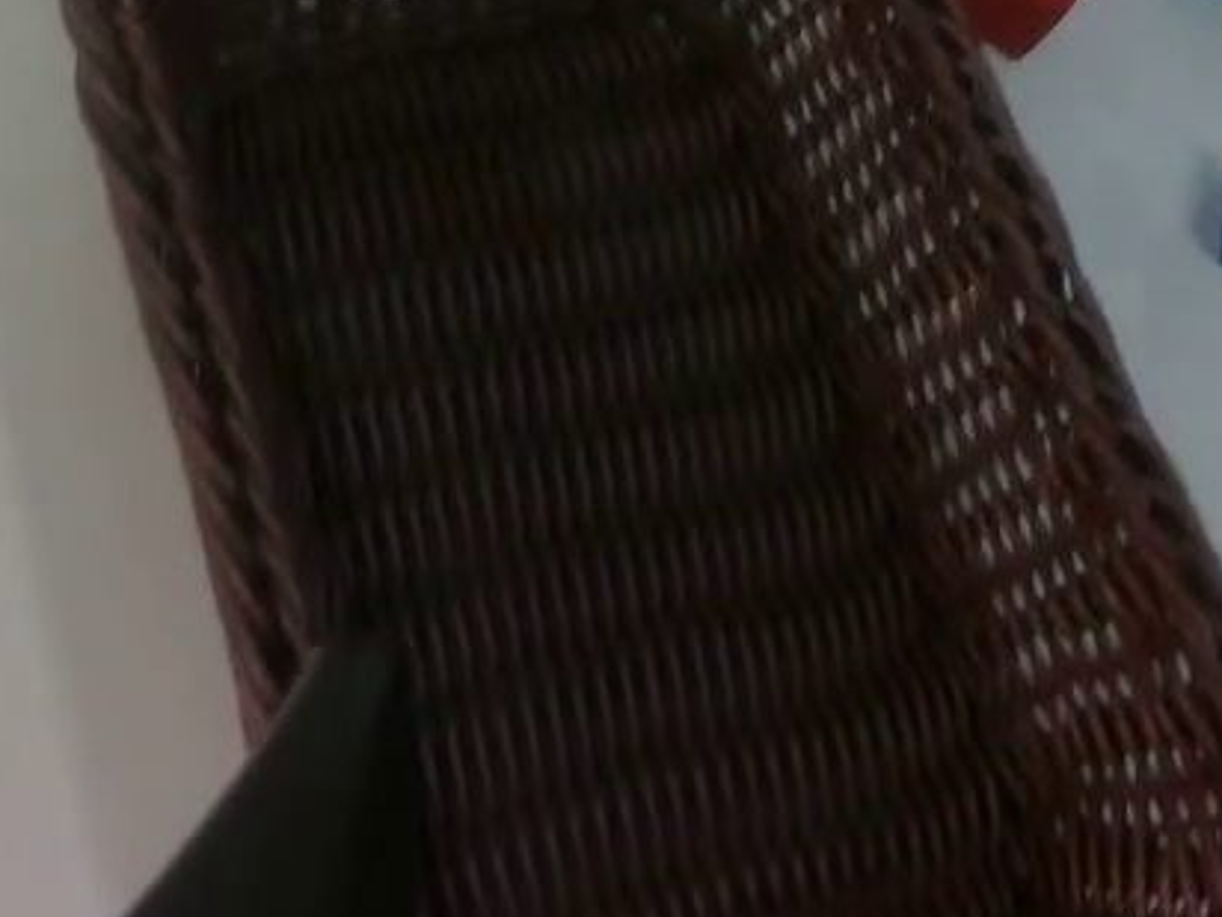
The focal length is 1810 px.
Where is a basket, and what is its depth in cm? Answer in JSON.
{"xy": [630, 339], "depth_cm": 42.0}
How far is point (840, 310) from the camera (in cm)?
43.4
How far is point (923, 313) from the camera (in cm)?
41.3
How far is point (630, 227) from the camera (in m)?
0.432
